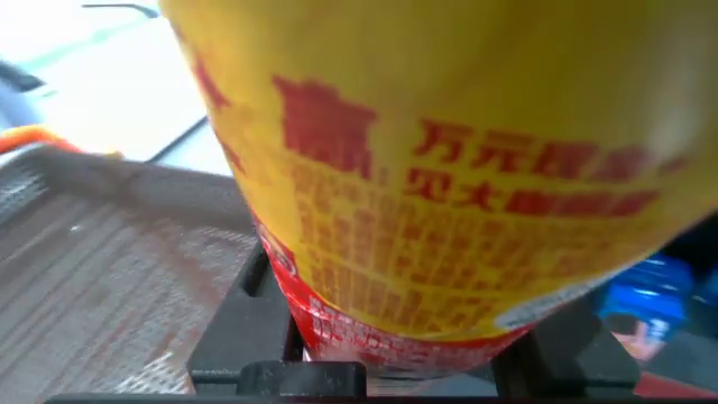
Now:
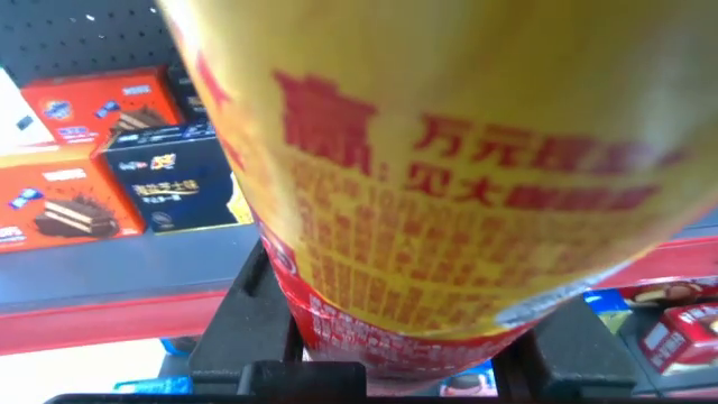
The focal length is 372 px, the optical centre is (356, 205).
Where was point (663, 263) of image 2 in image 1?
out of view
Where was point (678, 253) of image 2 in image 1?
out of view
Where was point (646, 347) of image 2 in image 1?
out of view
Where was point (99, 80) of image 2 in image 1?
out of view
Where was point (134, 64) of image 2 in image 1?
out of view
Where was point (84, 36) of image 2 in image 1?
out of view
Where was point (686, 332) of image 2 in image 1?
out of view
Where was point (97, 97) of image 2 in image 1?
out of view
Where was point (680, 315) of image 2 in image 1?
out of view
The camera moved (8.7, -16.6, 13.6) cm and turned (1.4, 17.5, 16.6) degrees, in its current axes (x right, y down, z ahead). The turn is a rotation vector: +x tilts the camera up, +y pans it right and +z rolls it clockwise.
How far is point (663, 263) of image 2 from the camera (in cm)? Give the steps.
Match in image 1: out of view, so can't triangulate
Estimated depth ≈ 32.9 cm
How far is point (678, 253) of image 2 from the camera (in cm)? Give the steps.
Match in image 1: out of view, so can't triangulate
Estimated depth ≈ 32.5 cm
